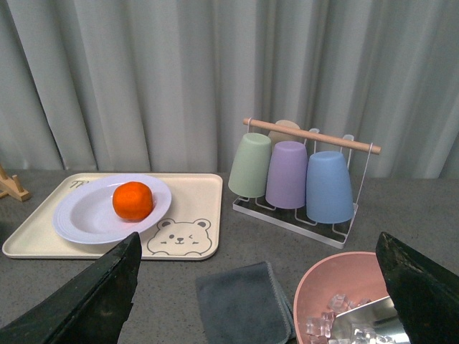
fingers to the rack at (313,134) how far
around 443 millimetres
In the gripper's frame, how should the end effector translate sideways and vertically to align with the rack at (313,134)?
139 millimetres to the right / 122 millimetres down
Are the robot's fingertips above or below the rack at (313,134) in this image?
below
